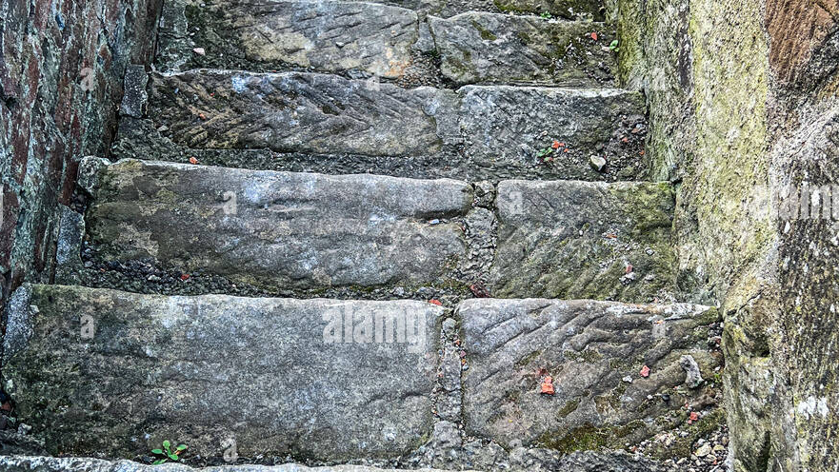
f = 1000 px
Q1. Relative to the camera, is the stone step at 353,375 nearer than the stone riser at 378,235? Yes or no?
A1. Yes.

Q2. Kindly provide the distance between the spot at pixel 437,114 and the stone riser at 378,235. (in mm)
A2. That's roughly 395 mm.

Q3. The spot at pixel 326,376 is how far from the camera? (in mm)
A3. Roughly 1449 mm.

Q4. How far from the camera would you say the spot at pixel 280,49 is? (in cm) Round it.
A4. About 209 cm.

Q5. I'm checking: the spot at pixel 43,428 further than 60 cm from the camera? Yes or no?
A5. Yes.

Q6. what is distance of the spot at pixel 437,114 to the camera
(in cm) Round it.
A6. It's roughly 194 cm from the lens.

